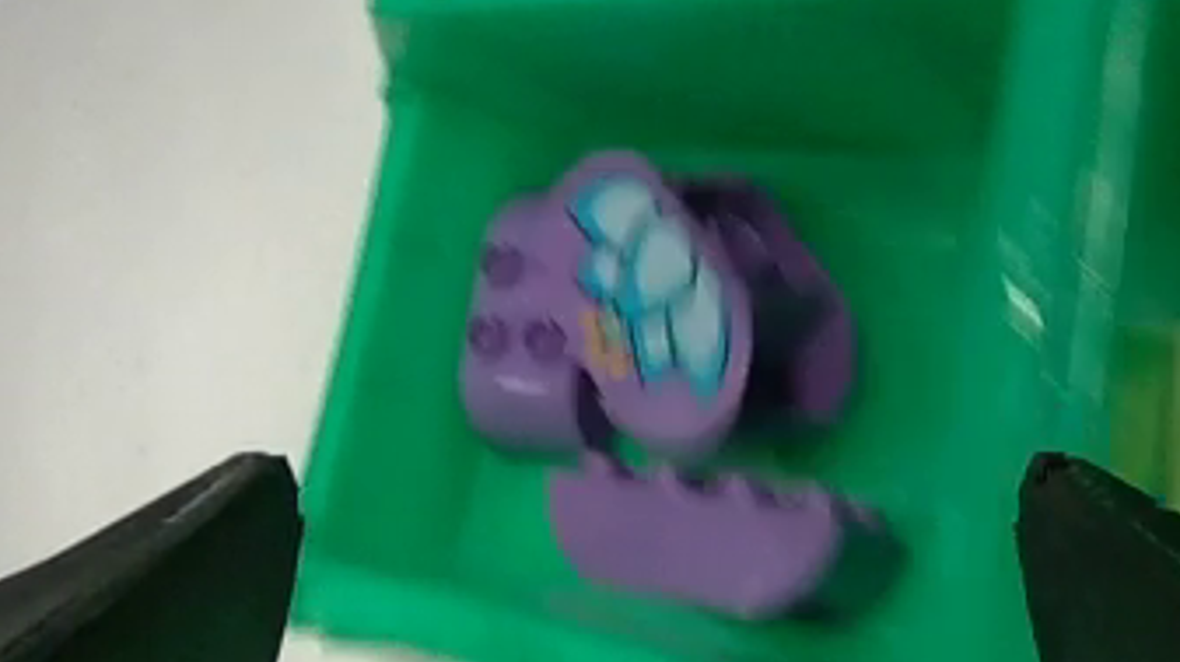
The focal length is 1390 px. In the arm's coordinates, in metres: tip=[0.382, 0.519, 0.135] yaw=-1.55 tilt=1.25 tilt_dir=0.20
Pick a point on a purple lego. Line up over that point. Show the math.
Purple lego: pixel (737, 544)
Going straight down, the gripper lands at: (989, 609)
Error right in the picture ≈ -0.032 m
Error up in the picture ≈ 0.009 m
Picture right, in the arm's axes = (cos(yaw), sin(yaw)) = (cos(-1.55), sin(-1.55)) = (0.021, -1.000)
Picture up, in the arm's axes = (-sin(yaw), cos(yaw)) = (1.000, 0.021)
Move = error right × picture right + error up × picture up = -0.032 × (0.021, -1.000) + 0.009 × (1.000, 0.021) = (0.008, 0.032) m
Goal = tip + move = (0.382, 0.519) + (0.008, 0.032) = (0.390, 0.551) m
Distance to move = √(0.008² + 0.032²) = 0.033 m
Lined up to begin with (within 0.02 m)? 0.033 ≥ 0.02, so no
